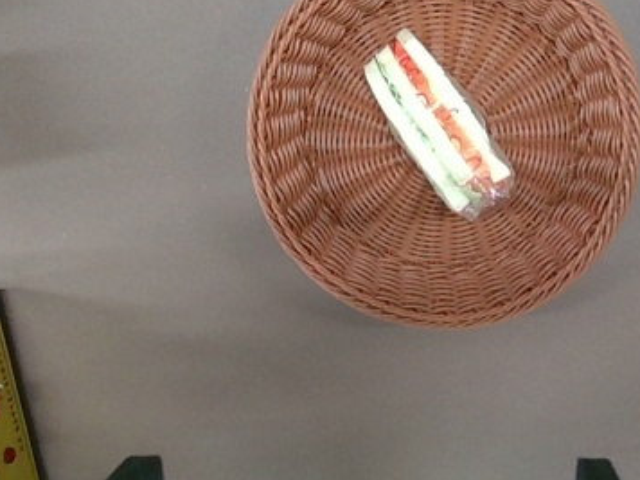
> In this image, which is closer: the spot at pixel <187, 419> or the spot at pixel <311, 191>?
the spot at pixel <311, 191>
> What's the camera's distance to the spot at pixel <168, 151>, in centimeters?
about 60.2 cm
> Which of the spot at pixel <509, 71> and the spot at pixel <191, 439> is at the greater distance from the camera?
the spot at pixel <191, 439>
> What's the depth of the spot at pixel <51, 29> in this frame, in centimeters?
about 58.9 cm
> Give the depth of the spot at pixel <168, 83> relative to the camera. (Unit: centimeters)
about 58.6 cm
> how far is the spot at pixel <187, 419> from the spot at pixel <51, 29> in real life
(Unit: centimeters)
about 35.4 cm
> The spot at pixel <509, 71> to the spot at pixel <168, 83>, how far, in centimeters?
about 27.3 cm
